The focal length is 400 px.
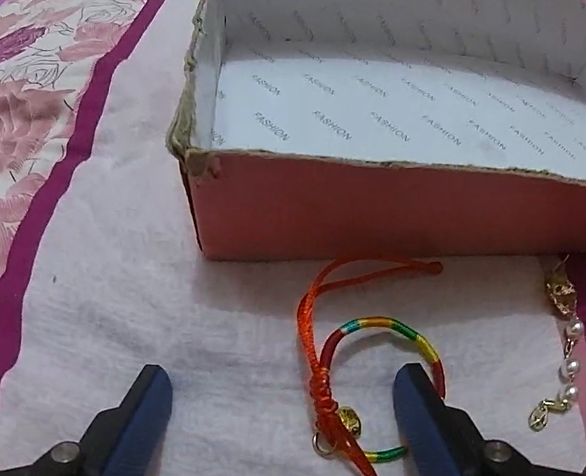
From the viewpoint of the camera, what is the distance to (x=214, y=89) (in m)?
0.17

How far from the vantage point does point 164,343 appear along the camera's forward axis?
106 millimetres

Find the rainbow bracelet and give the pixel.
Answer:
[387,386]

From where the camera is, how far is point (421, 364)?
106 mm

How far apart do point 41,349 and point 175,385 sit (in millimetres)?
47

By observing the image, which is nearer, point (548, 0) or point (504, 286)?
point (504, 286)

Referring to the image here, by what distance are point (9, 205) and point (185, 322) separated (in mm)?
103

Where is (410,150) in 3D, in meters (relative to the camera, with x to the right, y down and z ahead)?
(0.049, -0.038, 0.158)

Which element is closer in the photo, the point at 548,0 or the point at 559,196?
the point at 559,196

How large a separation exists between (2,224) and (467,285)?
180 millimetres

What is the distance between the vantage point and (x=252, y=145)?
154 millimetres

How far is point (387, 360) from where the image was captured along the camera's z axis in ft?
0.35

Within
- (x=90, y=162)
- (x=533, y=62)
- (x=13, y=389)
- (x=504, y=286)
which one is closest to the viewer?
(x=13, y=389)

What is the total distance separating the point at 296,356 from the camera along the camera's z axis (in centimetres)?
10.6

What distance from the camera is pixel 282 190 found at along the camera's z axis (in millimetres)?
97

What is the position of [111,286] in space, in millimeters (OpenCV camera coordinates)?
(-58, 15, 116)

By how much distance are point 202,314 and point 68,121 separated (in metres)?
0.13

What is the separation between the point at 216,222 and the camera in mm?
108
